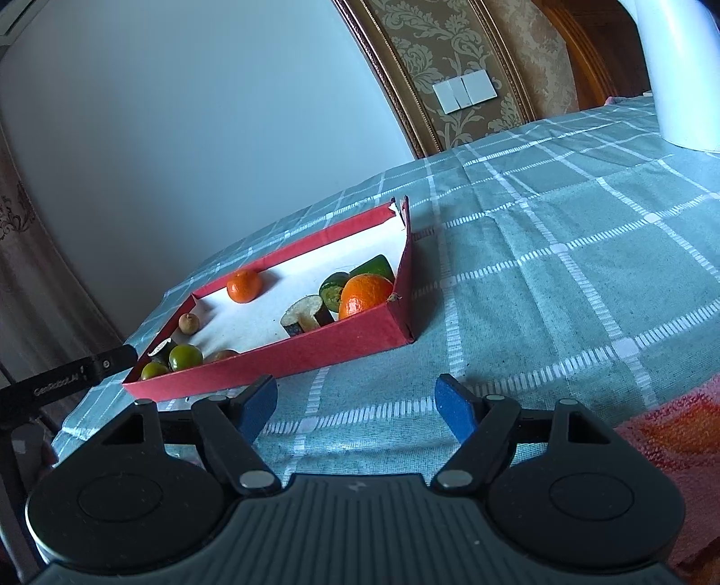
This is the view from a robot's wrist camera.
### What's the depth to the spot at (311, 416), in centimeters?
It's 19.5 centimeters away.

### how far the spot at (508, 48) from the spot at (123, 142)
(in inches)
roughly 47.5 inches

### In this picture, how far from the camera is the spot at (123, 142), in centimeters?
About 79.5 centimeters from the camera.

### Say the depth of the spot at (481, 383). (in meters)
It's about 0.155 meters away.

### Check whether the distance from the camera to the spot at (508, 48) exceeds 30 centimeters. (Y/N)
Y

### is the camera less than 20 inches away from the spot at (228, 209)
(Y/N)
N

